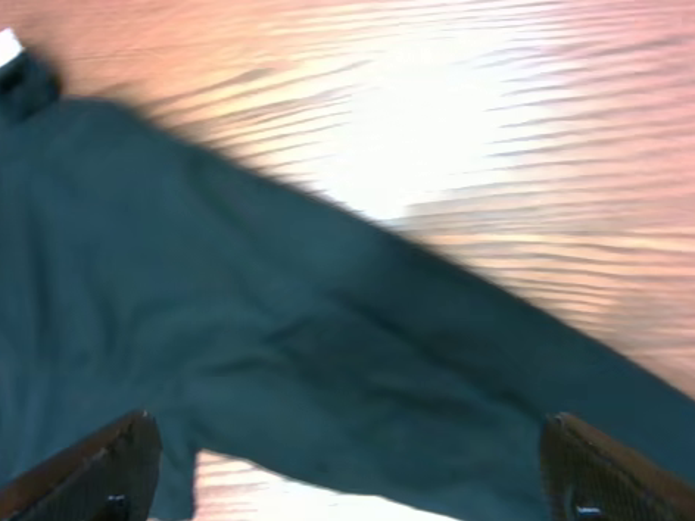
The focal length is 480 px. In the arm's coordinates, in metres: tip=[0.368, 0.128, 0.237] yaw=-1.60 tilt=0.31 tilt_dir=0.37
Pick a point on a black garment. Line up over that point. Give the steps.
Black garment: at (177, 292)
Where the gripper would land: (393, 265)
Gap right in the image ≈ -0.161 m
Gap up in the image ≈ -0.025 m
Image right, in the arm's axes = (cos(yaw), sin(yaw)) = (cos(-1.60), sin(-1.60)) = (-0.029, -1.000)
Image up, in the arm's axes = (-sin(yaw), cos(yaw)) = (1.000, -0.029)
Move = gap right × image right + gap up × image up = -0.161 × (-0.029, -1.000) + (-0.025) × (1.000, -0.029) = (-0.020, 0.162) m
New position = tip + move = (0.368, 0.128) + (-0.020, 0.162) = (0.348, 0.290) m
Distance to move = √((-0.020)² + 0.162²) = 0.163 m
Already lined up (within 0.02 m)? 0.163 ≥ 0.02, so no
